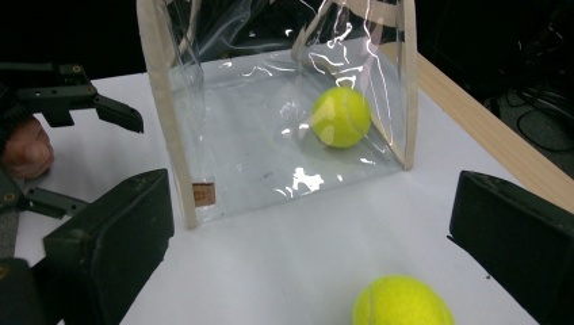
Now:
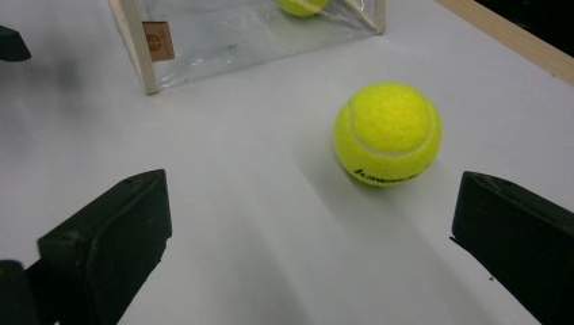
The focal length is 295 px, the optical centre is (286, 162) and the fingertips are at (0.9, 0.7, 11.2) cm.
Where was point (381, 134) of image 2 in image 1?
out of view
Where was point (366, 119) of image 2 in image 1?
out of view
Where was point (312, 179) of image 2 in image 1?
out of view
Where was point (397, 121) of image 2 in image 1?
out of view
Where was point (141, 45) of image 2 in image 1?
[188, 198]
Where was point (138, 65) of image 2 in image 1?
[183, 211]
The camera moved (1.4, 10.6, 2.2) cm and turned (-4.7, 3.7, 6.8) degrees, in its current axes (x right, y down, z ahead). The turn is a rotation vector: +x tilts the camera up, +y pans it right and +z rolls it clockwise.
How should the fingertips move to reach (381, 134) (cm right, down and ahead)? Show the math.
Match in image 1: out of view, so can't triangulate
Depth ~ 16.2 cm
Right of the camera = (x - centre x) * depth / focal length = (381 - 286) * 16.2 / 295 = 5.2 cm
Down from the camera = (y - centre y) * depth / focal length = (134 - 162) * 16.2 / 295 = -1.5 cm
From the fingertips = (right, down, depth) - fingertips = (5.2, -1.5, 16.2) - (0.9, 0.7, 11.2) = (4.3, -2.2, 5.0) cm
Between the fingers? no
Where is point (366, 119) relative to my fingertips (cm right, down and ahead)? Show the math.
Match in image 1: out of view, so can't triangulate
Depth ~ 16.7 cm
Right of the camera = (x - centre x) * depth / focal length = (366 - 286) * 16.7 / 295 = 4.5 cm
Down from the camera = (y - centre y) * depth / focal length = (119 - 162) * 16.7 / 295 = -2.4 cm
From the fingertips = (right, down, depth) - fingertips = (4.5, -2.4, 16.7) - (0.9, 0.7, 11.2) = (3.6, -3.1, 5.5) cm
Between the fingers? no
